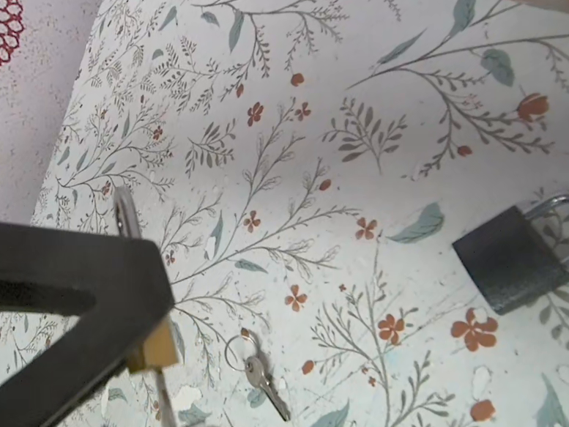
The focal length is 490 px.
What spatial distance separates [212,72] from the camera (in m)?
0.422

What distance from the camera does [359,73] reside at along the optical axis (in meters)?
0.318

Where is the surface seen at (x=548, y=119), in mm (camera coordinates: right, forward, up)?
(106, 247, 39)

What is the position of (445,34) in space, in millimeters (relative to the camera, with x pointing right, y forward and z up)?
(80, 289, 90)

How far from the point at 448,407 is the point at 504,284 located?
0.054 meters

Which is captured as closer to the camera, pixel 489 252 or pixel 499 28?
pixel 489 252

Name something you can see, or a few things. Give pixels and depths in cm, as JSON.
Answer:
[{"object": "brass padlock", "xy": [157, 351], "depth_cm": 10.2}]

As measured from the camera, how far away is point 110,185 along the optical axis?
0.485m

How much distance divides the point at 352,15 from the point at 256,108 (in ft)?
0.281

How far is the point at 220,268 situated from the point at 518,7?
0.213m

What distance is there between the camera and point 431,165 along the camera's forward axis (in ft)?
0.892

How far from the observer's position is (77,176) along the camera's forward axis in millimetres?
549

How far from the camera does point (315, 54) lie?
346 mm

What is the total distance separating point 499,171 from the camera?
0.252 metres

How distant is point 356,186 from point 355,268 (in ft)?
0.143

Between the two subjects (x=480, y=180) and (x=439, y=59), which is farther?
(x=439, y=59)

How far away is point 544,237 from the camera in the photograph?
0.234m

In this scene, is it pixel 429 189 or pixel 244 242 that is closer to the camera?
pixel 429 189
